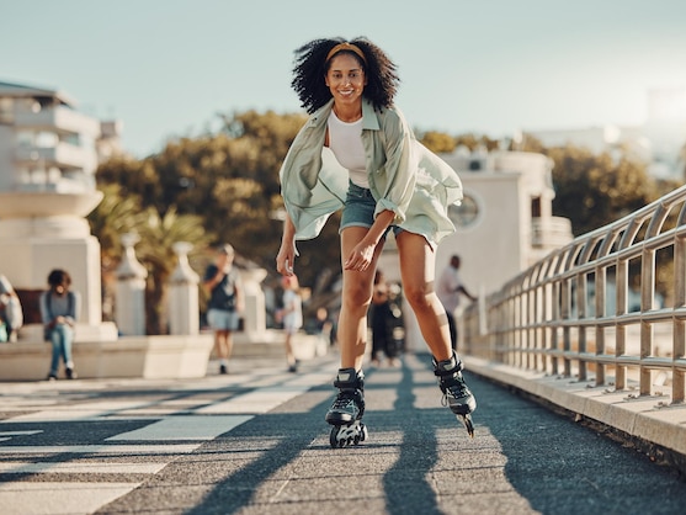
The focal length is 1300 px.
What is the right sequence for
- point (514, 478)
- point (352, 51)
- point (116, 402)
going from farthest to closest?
point (116, 402)
point (352, 51)
point (514, 478)

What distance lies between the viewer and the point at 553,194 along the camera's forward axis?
65.3m

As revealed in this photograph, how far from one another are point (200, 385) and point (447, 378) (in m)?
8.48

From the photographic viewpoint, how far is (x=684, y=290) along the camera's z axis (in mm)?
5607

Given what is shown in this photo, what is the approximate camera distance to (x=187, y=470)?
17.3 feet

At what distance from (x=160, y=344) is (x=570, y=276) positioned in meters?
9.08

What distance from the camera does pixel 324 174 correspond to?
6.35 metres

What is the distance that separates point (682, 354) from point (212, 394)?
6.85 m

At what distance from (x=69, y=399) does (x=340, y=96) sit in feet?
19.7

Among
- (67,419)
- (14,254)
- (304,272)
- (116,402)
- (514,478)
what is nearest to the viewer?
(514,478)

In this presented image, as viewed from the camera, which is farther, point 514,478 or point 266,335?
point 266,335

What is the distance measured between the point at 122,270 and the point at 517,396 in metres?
15.9

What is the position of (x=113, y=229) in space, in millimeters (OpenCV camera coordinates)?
(-6225, -753, 35407)

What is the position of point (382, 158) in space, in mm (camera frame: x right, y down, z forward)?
(182, -458, 6002)

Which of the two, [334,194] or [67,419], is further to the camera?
[67,419]

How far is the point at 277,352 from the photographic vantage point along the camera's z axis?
3486 centimetres

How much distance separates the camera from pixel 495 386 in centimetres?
1311

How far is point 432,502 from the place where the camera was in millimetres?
4161

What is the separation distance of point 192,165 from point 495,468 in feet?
167

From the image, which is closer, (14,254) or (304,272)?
(14,254)

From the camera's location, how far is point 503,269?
58.8m

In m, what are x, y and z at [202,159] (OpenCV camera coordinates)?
(-5.90, -4.11, 54.69)

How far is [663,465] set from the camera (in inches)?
196
